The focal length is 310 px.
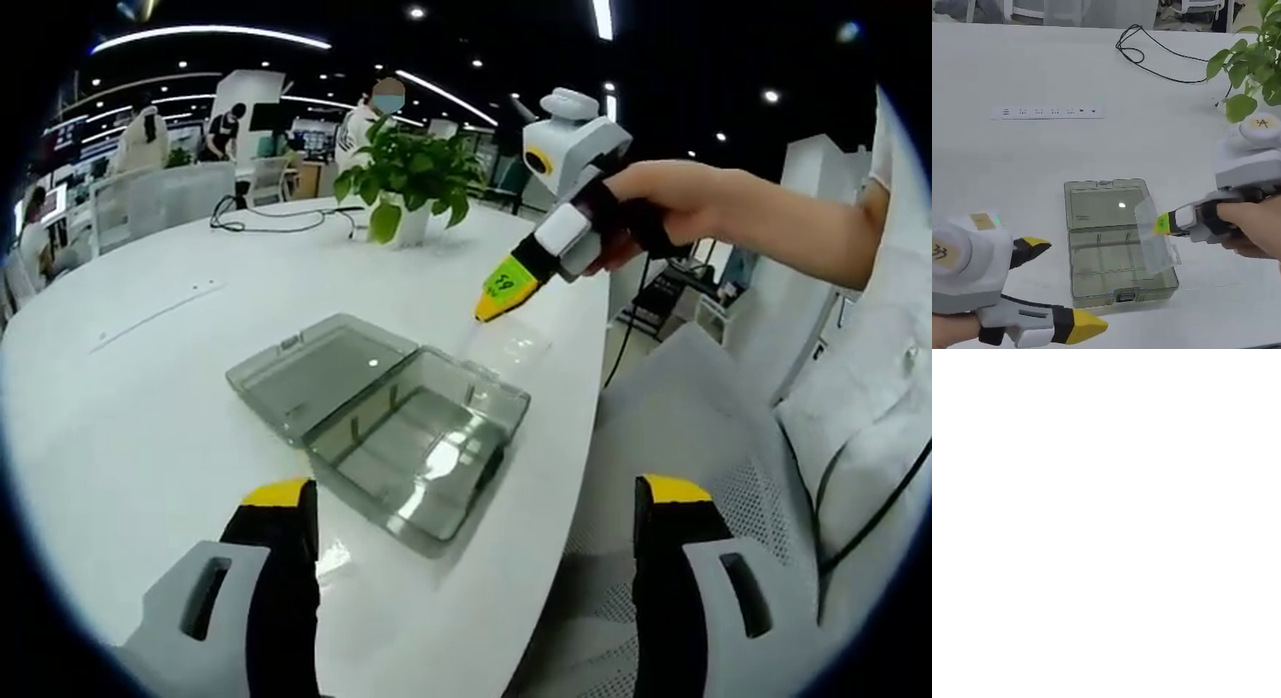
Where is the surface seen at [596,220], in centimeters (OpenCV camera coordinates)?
(7.9, -8.1, 17.4)

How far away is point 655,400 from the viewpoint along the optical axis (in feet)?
0.940

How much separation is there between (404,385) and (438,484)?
0.098 metres

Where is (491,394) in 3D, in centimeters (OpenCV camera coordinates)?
(1.7, 4.4, 28.1)

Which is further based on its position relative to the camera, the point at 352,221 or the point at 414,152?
the point at 352,221

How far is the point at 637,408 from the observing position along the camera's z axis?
11.98 inches

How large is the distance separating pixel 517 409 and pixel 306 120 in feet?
19.070

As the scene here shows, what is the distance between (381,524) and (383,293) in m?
0.366

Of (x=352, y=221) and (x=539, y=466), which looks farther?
(x=352, y=221)

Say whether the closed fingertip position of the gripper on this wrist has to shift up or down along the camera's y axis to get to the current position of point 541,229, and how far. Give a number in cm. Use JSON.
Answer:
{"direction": "up", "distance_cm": 13.2}

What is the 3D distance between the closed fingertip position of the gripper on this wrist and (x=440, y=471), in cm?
12.7

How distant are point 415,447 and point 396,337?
11.9cm

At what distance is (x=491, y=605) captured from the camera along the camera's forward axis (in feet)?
0.484

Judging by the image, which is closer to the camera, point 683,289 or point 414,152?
point 414,152

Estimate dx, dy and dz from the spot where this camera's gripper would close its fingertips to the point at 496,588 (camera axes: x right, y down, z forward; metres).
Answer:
(0.012, 0.104, 0.044)

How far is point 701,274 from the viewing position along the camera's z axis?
7.847 ft

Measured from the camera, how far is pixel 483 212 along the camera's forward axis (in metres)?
1.490

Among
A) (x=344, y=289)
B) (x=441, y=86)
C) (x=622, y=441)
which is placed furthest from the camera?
(x=441, y=86)

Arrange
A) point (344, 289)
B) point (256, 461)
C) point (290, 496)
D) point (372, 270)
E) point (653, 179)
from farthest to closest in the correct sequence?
point (372, 270) > point (344, 289) > point (256, 461) > point (653, 179) > point (290, 496)

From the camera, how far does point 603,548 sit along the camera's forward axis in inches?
7.58

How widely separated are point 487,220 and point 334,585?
1.411 m

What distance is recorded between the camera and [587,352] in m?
0.474

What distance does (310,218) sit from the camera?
769 mm

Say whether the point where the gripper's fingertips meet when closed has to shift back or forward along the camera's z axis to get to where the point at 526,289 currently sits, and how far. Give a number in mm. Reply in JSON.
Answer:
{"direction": "forward", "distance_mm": 76}

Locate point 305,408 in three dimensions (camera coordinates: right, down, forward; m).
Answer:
(-0.133, 0.048, 0.213)

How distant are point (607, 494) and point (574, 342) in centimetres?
29.0

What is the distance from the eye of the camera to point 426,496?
0.688ft
